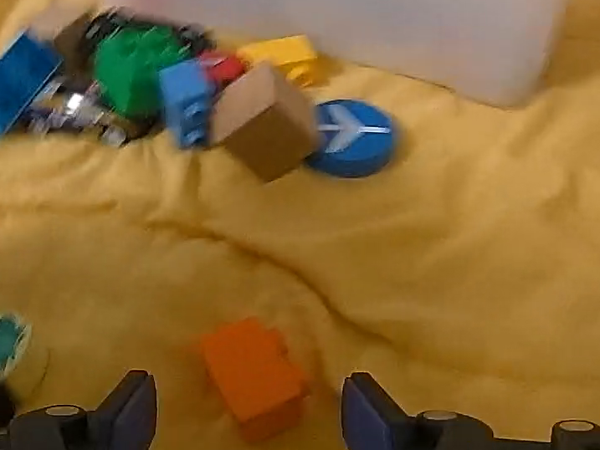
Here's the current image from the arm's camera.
| grip width for the orange brick | 0.9 inches. |
| the orange brick span | 1.3 inches. |
